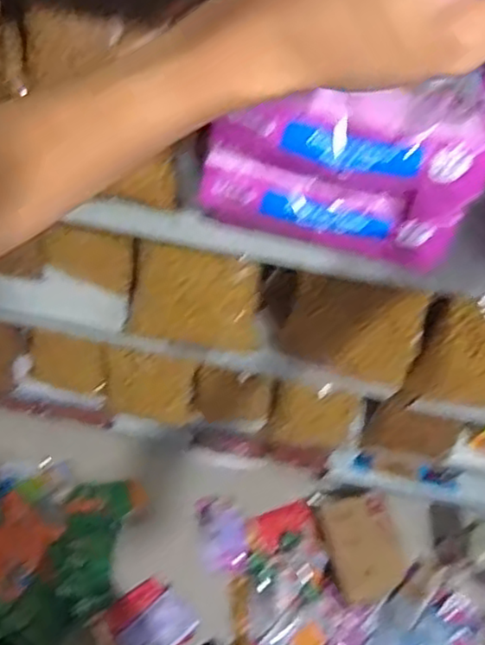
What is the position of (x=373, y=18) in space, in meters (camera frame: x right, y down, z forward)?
(0.042, -0.100, 0.220)

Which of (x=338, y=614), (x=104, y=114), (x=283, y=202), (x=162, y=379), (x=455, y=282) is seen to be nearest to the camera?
(x=104, y=114)

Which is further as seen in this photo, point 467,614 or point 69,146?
point 467,614

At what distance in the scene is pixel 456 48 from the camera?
0.725 feet

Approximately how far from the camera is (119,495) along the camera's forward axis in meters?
1.344

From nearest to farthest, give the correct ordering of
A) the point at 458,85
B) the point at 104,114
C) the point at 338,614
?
the point at 104,114 < the point at 458,85 < the point at 338,614

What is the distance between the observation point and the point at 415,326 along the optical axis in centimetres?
75.6

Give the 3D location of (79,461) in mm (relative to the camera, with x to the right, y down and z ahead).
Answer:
(-331, 282, 1350)

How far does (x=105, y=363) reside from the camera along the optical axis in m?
1.013

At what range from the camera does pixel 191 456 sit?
132.9 centimetres

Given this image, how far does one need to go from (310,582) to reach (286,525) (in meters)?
0.117

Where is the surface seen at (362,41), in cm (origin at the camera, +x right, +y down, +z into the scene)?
(4.0, -9.5, 22.5)

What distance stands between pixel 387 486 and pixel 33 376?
2.269ft

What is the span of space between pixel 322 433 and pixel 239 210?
0.607 meters

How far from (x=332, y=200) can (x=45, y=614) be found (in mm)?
1037

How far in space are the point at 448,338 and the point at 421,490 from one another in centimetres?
63.9

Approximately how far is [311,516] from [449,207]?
3.201 ft

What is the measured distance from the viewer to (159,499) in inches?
52.99

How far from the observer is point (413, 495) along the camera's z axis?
51.99 inches

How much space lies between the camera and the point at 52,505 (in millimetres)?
1318

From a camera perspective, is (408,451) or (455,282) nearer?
(455,282)

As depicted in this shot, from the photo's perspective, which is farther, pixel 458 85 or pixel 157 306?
pixel 157 306

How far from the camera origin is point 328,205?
51.0 cm
